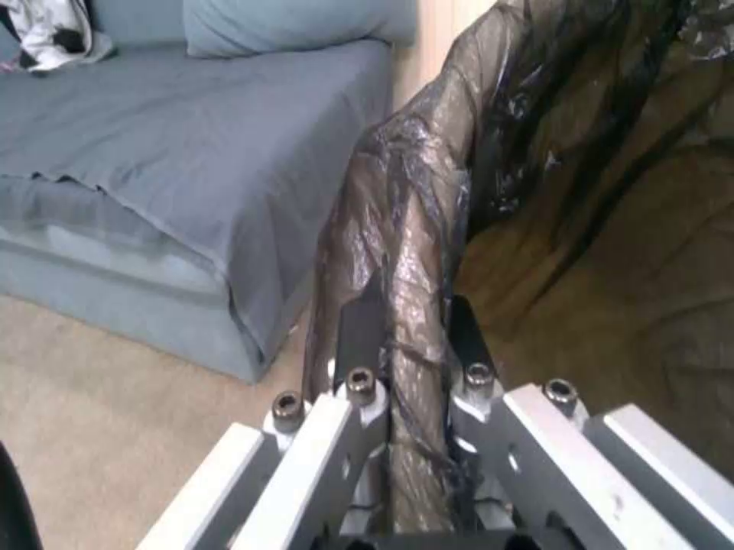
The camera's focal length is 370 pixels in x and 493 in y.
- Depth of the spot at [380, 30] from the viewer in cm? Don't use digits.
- Ninety-eight centimetres.
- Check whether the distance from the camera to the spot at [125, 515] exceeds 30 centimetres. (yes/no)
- Yes.
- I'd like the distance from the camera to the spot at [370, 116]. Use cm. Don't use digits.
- Ninety-two centimetres.
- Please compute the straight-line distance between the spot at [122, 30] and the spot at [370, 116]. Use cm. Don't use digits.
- Ninety-one centimetres.
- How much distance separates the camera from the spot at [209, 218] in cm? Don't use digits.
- Forty-nine centimetres.
